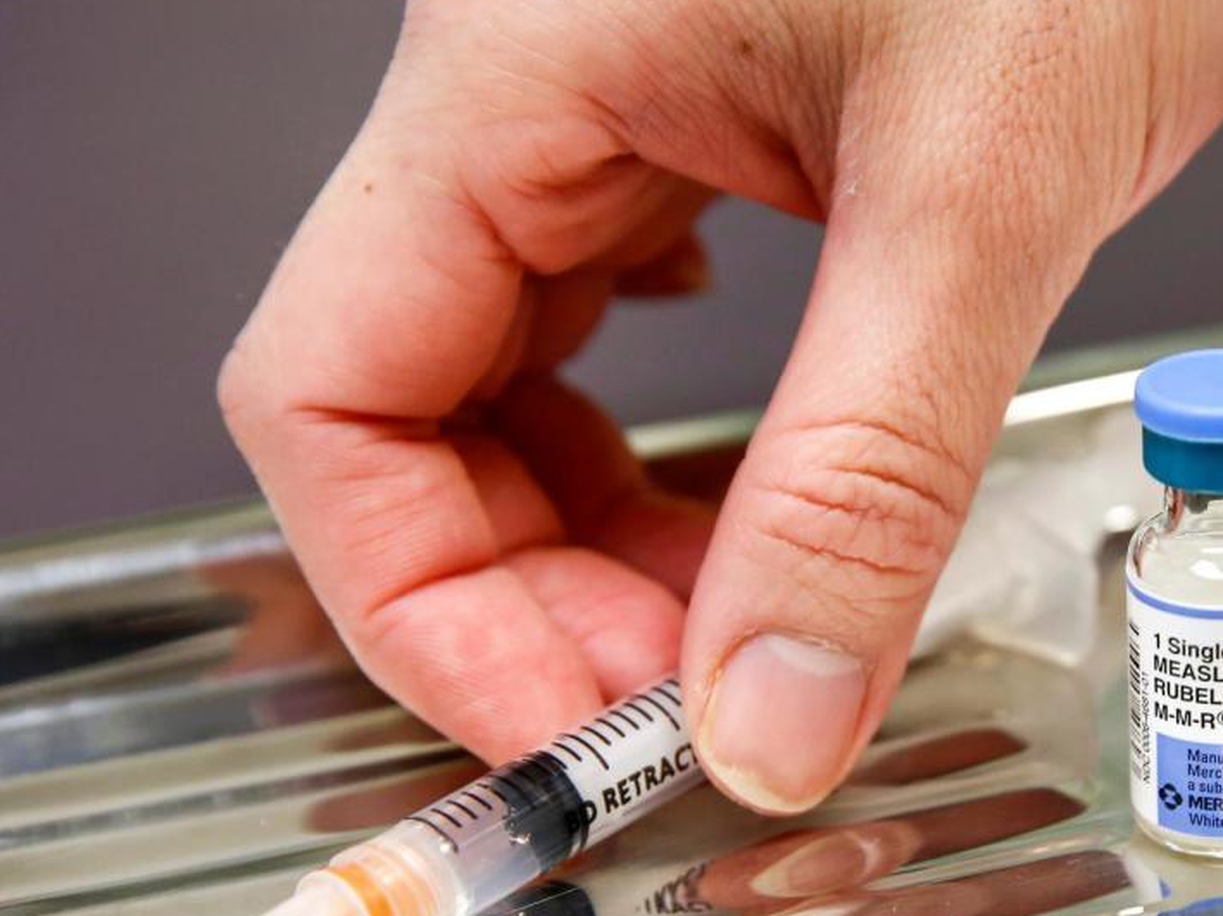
Between the syringe barrel at 525,820 and the spot at pixel 107,808, what's the distance?
4.8cm
How far off is the syringe barrel at 525,820 from whoever took this picture?
27.4cm
The spot at pixel 1023,520 to the spot at pixel 652,566, how far?
3.8cm
how far away is the spot at pixel 157,739 from the camera in this shot
31.0cm
Is the spot at pixel 107,808 out past 10cm from the camera? Reply YES or NO.
YES
